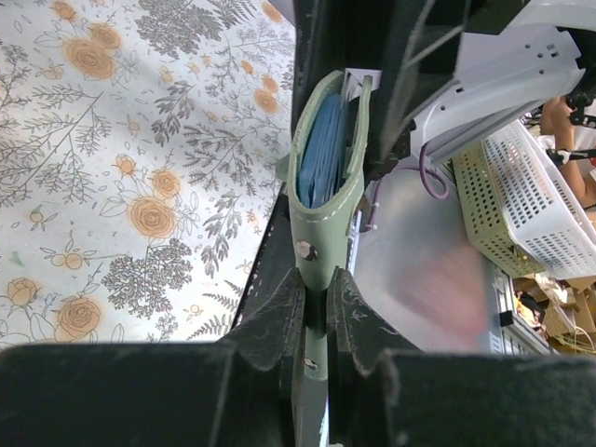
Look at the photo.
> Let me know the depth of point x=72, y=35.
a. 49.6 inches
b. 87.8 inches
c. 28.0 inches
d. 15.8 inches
d
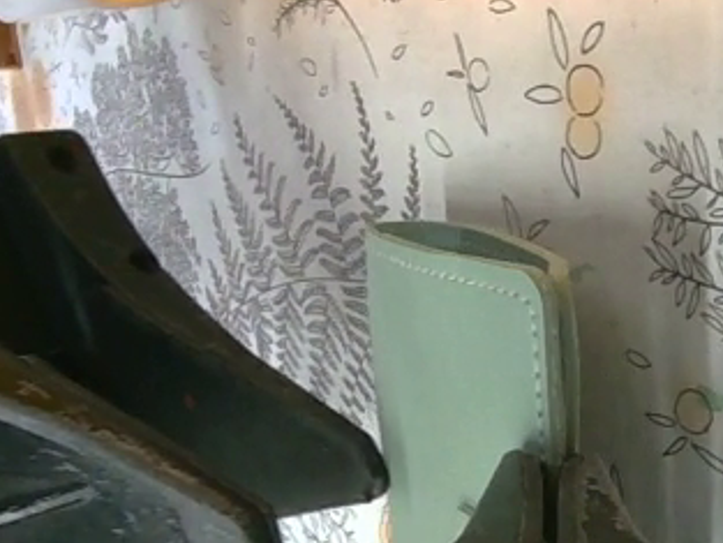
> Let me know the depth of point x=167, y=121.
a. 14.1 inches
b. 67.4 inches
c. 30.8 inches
a
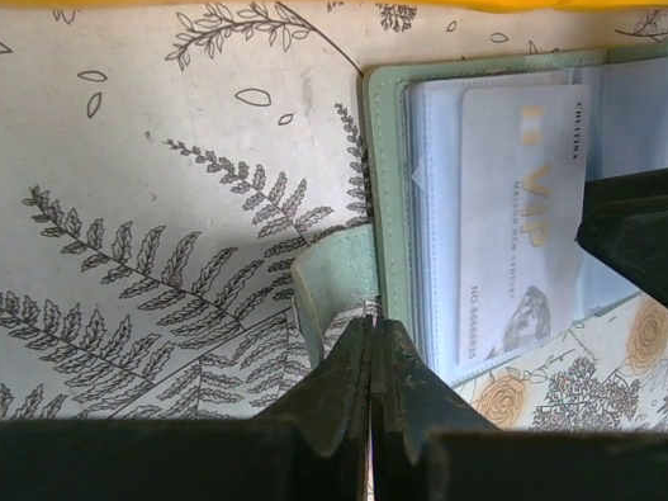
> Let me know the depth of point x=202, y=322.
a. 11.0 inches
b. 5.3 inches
b
